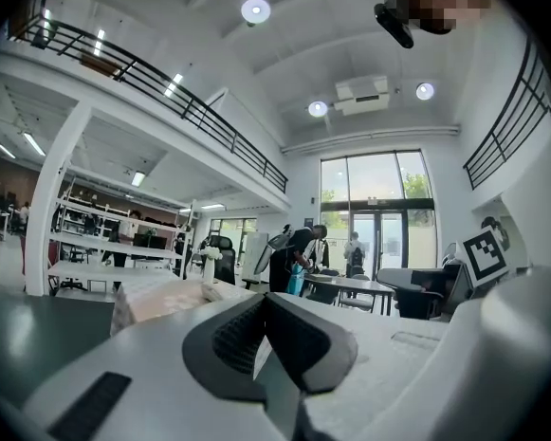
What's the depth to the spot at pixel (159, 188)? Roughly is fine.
372 cm, roughly.
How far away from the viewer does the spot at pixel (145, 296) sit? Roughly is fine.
Maybe 48 cm.
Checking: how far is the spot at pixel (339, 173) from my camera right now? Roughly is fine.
About 452 cm from the camera.
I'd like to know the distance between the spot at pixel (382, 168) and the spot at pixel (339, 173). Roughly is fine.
They're about 141 cm apart.
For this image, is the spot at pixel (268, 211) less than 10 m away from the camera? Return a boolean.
True
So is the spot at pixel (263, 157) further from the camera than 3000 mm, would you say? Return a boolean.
True
